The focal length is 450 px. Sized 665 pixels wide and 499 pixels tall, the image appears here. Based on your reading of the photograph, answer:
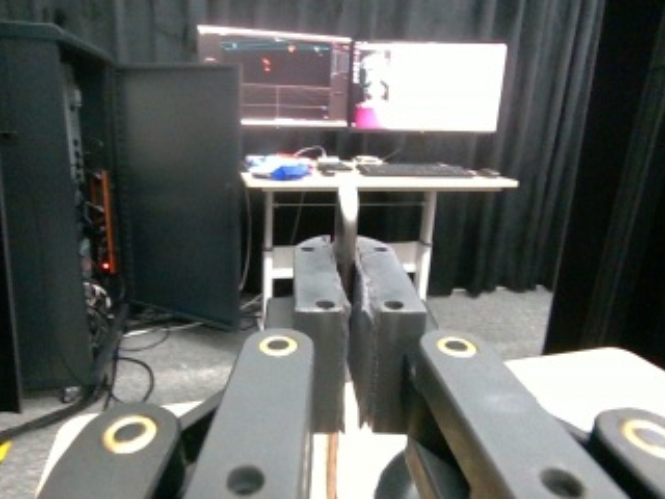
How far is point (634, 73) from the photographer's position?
4.358ft

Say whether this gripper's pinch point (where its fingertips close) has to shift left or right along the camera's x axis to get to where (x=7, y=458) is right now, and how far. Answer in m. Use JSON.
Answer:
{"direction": "left", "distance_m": 0.894}

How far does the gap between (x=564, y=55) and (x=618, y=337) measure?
1.442 m

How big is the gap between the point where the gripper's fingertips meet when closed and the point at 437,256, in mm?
2378

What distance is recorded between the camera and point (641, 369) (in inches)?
26.89

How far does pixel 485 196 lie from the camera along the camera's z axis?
2396 mm

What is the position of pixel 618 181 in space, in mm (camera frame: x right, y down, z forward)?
(856, -204, 1425)

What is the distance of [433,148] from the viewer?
213.8cm

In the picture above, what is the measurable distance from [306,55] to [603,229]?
118.3cm

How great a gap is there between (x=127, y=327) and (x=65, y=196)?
2.816 feet

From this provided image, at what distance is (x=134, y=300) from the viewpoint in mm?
1907

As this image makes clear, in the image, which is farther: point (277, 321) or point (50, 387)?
point (50, 387)

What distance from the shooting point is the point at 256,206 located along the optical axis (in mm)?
1964

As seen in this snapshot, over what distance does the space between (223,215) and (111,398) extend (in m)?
0.732

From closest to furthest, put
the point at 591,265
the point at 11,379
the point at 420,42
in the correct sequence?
1. the point at 11,379
2. the point at 591,265
3. the point at 420,42

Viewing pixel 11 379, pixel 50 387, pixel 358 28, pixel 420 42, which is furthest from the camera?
pixel 358 28

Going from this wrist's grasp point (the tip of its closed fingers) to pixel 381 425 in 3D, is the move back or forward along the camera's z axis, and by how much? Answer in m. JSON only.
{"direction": "back", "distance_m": 0.030}

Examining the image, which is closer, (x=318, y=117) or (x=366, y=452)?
(x=366, y=452)

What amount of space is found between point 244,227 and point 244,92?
23.18 inches

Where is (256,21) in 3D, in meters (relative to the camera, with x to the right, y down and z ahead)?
(-0.306, -0.910, 1.779)

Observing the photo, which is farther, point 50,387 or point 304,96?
point 304,96

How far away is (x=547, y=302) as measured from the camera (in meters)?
2.514

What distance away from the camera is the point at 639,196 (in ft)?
4.568

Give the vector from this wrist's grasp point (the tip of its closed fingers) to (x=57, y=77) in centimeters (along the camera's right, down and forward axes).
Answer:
(-71.9, -45.6, 100.2)

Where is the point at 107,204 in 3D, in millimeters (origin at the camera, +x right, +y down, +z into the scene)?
(-901, -179, 1728)

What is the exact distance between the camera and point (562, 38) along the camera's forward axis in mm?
2252

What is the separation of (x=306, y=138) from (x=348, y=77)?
0.952 feet
